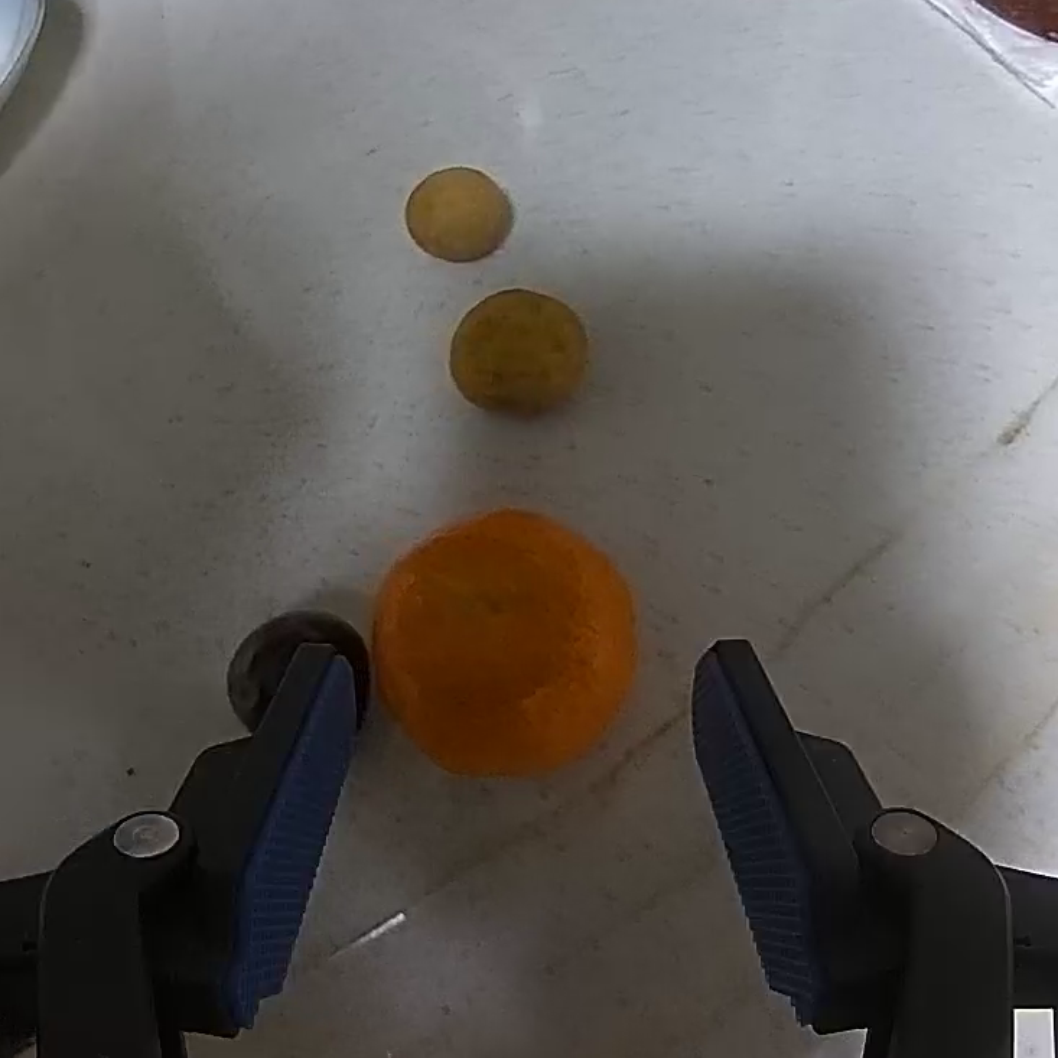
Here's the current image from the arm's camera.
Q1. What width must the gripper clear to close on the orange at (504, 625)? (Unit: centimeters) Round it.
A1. Roughly 4 centimeters

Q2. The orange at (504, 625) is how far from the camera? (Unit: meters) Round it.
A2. Roughly 0.14 meters

